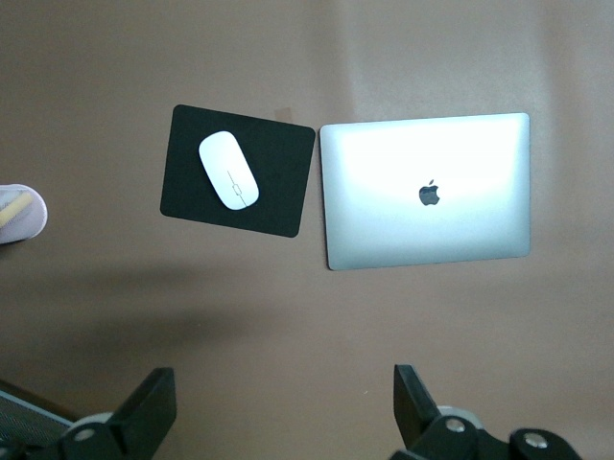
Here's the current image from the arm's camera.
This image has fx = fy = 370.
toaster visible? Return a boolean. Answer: False
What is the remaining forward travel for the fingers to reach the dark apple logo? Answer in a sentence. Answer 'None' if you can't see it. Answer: Depth-wise, along the approach, the dark apple logo lies in front of the fingers by 15.2 in.
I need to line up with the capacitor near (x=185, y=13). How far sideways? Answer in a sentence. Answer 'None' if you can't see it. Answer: None
